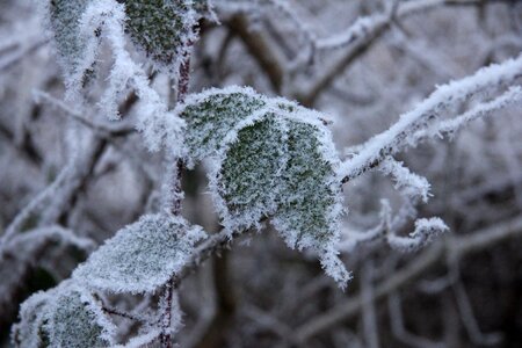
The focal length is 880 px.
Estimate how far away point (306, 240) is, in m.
0.276
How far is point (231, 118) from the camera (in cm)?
28.7
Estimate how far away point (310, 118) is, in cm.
28.8
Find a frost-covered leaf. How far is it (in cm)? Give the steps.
Pixel: (269, 166)
Endpoints: (204, 92), (348, 277)
Size in pixels = sqrt((348 - 204)^2 + (277 - 92)^2) = 234 px
Physical size: about 7.5 cm
Depth = focal length * physical size / size in pixels = 880 * 7.5 / 234 = 28.2 cm
